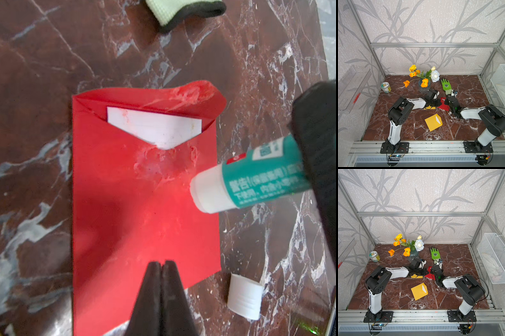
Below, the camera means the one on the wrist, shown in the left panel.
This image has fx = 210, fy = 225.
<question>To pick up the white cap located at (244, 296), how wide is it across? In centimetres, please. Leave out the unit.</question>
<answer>2.4</answer>
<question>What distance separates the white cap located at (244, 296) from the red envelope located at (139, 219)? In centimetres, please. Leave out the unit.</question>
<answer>10.5</answer>
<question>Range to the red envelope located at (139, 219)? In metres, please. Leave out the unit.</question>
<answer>0.121</answer>
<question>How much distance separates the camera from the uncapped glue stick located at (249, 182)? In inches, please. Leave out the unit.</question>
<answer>3.7</answer>
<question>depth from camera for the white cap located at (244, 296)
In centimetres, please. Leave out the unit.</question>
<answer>15.9</answer>
